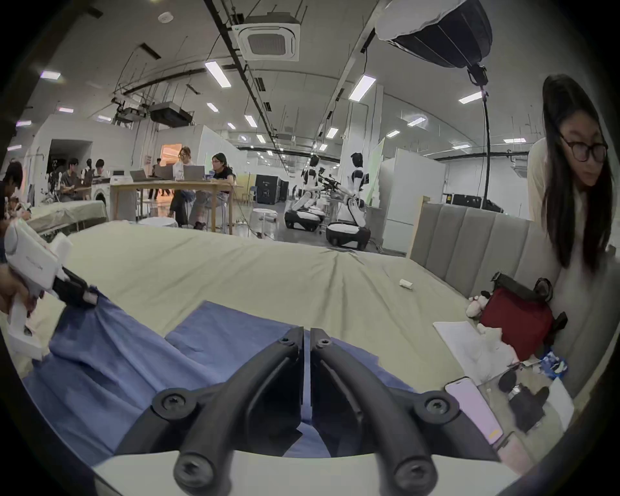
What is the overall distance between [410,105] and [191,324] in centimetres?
832.2

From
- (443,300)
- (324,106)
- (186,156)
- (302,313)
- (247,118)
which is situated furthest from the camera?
(324,106)

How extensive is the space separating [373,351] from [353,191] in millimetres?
2610

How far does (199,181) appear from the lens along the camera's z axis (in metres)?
1.524

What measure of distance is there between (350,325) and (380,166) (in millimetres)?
3779

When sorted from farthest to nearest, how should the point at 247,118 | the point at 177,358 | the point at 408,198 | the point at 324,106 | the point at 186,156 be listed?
the point at 324,106
the point at 247,118
the point at 408,198
the point at 186,156
the point at 177,358

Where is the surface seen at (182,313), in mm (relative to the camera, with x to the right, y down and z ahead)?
(-255, 130, 294)

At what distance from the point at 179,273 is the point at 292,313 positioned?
1.126ft

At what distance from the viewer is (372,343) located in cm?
31.5

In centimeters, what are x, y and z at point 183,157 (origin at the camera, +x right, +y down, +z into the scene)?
(-185.2, -133.3, 206.7)

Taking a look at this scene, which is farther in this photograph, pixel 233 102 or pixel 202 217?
pixel 233 102

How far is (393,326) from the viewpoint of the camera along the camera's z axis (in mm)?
370

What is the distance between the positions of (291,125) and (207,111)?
4.080 metres

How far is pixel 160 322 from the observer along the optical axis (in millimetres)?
251

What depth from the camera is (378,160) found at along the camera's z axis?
311.6 cm

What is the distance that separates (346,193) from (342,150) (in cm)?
369.8

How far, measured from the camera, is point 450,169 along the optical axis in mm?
5791

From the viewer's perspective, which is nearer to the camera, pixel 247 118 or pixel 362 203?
pixel 362 203

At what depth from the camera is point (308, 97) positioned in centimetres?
572.0

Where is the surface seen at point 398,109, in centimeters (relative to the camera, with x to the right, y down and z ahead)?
(339.6, -531.8, 517.5)

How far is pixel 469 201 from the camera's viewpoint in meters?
2.806

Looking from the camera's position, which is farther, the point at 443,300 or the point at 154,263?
the point at 443,300

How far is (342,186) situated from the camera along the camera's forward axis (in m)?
2.571
